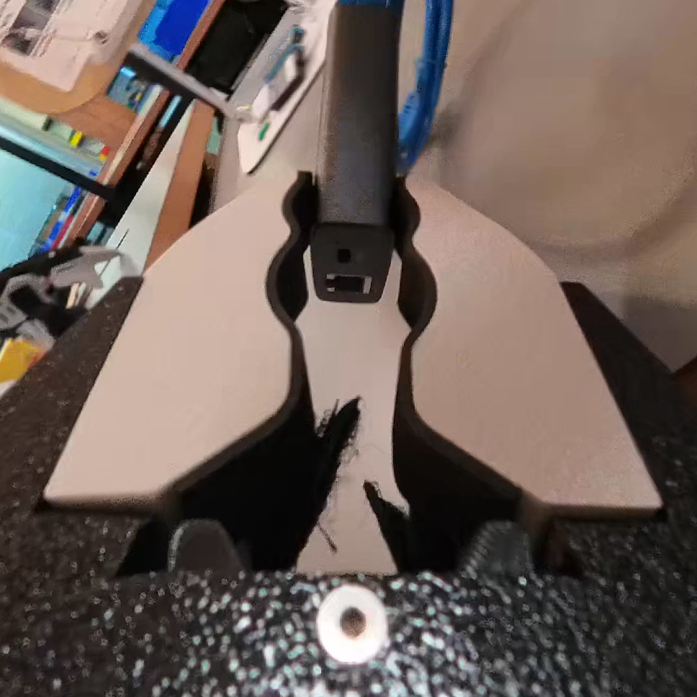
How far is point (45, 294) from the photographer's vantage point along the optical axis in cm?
64.2

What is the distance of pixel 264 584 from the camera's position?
0.191 feet

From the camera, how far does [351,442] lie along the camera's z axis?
0.778ft

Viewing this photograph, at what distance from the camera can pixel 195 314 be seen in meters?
0.088

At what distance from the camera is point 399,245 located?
0.125 m

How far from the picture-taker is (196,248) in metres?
0.099

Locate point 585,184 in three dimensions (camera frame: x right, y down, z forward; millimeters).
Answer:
(75, -54, 177)

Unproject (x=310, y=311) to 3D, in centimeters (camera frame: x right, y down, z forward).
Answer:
(-2.0, -2.5, 31.0)

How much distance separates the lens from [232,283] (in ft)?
0.305

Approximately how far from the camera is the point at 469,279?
9.4cm

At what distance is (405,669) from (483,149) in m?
0.213

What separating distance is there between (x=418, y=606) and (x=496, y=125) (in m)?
0.212

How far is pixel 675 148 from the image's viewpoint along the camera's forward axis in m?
0.153

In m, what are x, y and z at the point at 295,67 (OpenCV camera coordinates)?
(-0.048, -0.259, 0.482)
